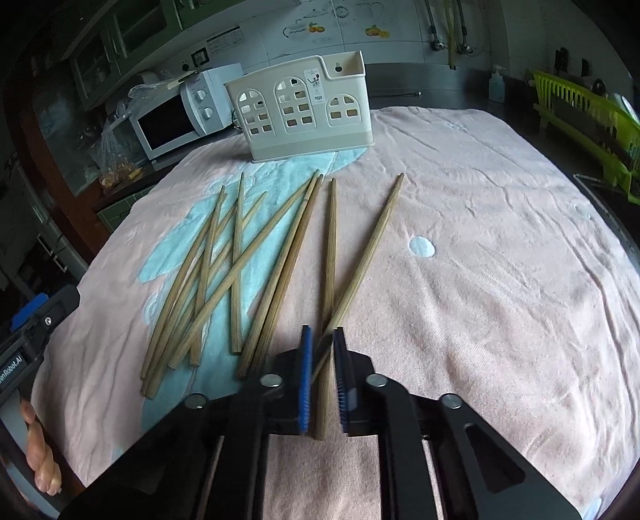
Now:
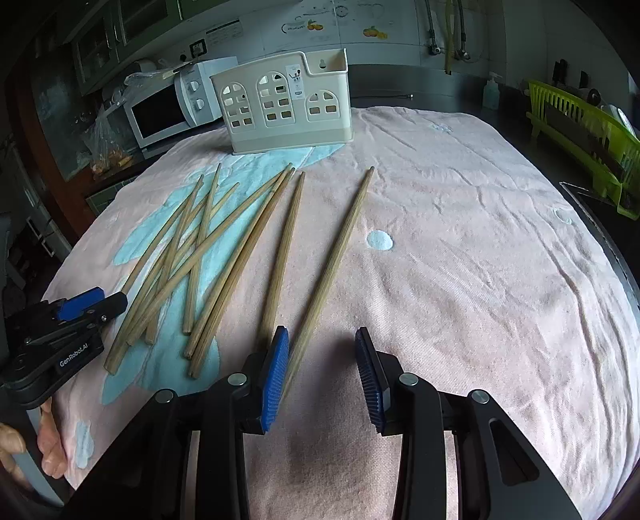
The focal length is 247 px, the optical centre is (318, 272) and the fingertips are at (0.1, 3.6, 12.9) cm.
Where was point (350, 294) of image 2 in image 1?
[403, 303]
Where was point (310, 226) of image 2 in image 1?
[351, 235]
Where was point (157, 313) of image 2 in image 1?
[199, 333]
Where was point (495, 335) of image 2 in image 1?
[535, 333]
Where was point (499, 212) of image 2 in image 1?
[525, 212]
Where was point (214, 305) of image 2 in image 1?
[264, 322]
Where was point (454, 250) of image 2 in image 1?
[491, 253]
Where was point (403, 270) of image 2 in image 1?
[450, 276]
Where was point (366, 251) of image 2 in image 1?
[411, 259]
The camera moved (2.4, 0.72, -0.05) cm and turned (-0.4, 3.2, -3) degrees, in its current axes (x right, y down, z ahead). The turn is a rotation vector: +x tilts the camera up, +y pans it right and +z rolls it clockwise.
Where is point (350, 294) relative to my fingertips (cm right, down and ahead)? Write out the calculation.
In image 1: (403, 303)
Lens distortion: too large to triangulate
Estimated depth ≈ 14.9 cm
Right of the camera = (x − centre x) × depth ÷ focal length = (350 − 318) × 14.9 ÷ 247 = 1.9 cm
Down from the camera = (y − centre y) × depth ÷ focal length = (294 − 272) × 14.9 ÷ 247 = 1.3 cm
Offset = (right, down, depth) − fingertips = (1.9, 1.3, 14.9) − (0.1, 3.6, 12.9) = (1.8, -2.3, 2.0) cm
Between the fingers? no
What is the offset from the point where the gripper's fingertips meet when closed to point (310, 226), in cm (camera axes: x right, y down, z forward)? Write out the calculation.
In image 1: (351, 235)
Lens distortion: small
With the camera's turn undone = (351, 235) rotated by (0.4, -3.2, 3) degrees = (339, 235)
Parallax in x = 339 − 310 = 29 px
Pixels from centre = 339 − 318 = 21 px
Depth = (focal length × move right − pixels from centre × move ahead) ÷ parallax = (247 × 2.4 − 21 × (-0.05)) ÷ 29 = (592.8 − (-1.05)) ÷ 29 = 593.85 ÷ 29 = 20.5 cm
Right of the camera = (x − centre x) × depth ÷ focal length = (310 − 318) × 20.5 ÷ 247 = -0.7 cm
Down from the camera = (y − centre y) × depth ÷ focal length = (226 − 272) × 20.5 ÷ 247 = -3.8 cm
Offset = (right, down, depth) − fingertips = (-0.7, -3.8, 20.5) − (0.1, 3.6, 12.9) = (-0.8, -7.4, 7.6) cm
Between the fingers? no
